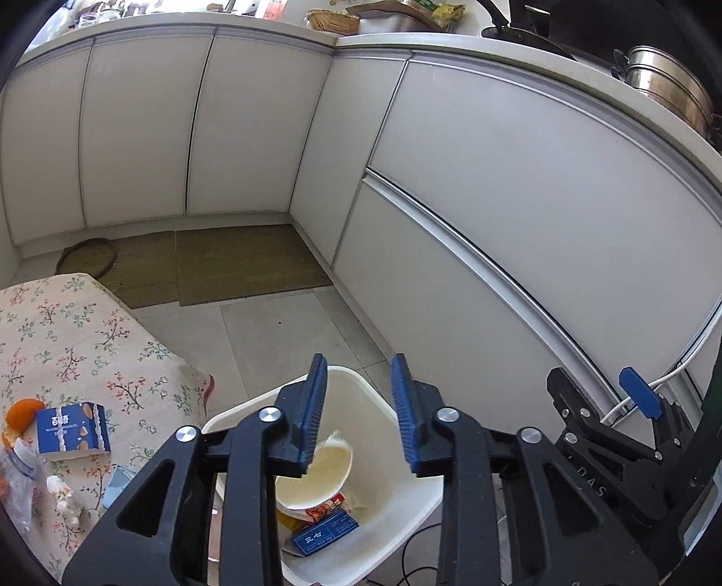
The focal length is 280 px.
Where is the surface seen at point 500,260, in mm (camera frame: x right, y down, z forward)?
(221, -55, 401)

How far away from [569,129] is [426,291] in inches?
15.73

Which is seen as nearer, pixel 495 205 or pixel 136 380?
pixel 136 380

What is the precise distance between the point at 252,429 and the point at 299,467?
0.058 ft

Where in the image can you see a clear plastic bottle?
(16, 487)

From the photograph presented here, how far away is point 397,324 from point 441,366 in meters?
0.144

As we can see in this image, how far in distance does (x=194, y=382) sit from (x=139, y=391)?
0.095 metres

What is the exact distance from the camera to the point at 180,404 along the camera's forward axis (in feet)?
0.796

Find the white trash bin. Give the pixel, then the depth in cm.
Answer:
(406, 510), 27.9 cm

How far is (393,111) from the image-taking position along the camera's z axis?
52.7 centimetres

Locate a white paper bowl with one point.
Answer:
(316, 478)

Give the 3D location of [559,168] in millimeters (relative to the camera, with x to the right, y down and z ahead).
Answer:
(282, -180, 291)

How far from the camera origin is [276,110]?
723 millimetres

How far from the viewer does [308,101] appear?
2.465ft

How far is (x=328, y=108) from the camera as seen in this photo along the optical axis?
726 mm

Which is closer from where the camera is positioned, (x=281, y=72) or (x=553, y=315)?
(x=553, y=315)

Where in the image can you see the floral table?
[68, 343]

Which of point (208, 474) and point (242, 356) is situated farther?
point (242, 356)

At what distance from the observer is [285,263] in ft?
3.005

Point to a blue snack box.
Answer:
(72,428)

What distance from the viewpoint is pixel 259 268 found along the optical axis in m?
0.852

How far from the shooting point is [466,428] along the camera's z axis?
0.071 meters

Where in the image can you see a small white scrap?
(66, 496)
